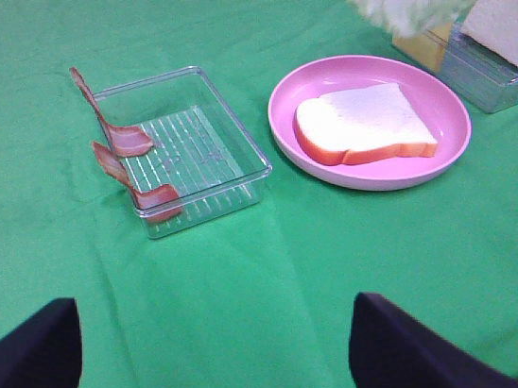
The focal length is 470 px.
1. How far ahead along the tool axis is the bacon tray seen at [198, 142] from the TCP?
The fingertips would draw level with the bacon tray seen at [198, 142] after a forward move of 42cm.
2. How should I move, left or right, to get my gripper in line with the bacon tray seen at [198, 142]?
Measured against the claw, the bacon tray seen at [198, 142] lies left.
